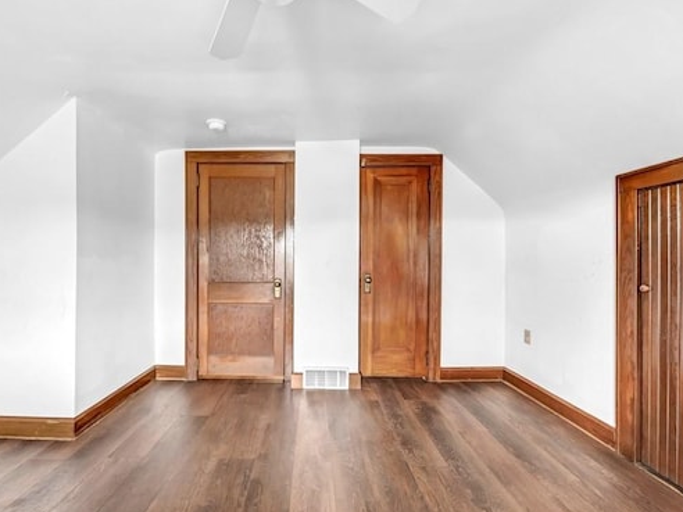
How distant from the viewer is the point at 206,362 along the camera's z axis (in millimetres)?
3773

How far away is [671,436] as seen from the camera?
7.28 ft

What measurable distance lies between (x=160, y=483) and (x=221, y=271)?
2092 mm

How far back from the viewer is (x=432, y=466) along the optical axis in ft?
7.33

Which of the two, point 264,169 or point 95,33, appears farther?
point 264,169

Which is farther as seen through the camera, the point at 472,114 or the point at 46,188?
the point at 472,114

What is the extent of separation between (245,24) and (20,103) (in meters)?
1.58

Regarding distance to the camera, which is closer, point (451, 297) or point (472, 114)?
point (472, 114)

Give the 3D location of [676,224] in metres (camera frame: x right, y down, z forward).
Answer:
(1.70, -0.16, 2.23)

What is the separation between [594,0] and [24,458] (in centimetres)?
357

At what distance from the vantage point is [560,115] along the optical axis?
243 cm

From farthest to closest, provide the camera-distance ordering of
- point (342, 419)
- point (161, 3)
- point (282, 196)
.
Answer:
1. point (282, 196)
2. point (342, 419)
3. point (161, 3)

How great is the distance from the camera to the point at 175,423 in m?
2.71

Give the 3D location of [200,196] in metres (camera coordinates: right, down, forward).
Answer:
(-1.33, -0.56, 3.81)

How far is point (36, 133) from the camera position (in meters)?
2.50

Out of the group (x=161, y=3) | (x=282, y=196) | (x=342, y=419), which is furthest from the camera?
(x=282, y=196)

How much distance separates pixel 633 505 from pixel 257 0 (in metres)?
2.66

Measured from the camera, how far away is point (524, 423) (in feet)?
9.45

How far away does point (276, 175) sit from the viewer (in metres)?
3.85

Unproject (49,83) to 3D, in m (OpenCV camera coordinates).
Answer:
(-1.64, -0.96, 2.25)

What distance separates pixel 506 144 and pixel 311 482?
2529 mm

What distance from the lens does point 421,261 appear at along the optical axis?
153 inches

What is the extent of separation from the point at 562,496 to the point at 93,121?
138 inches
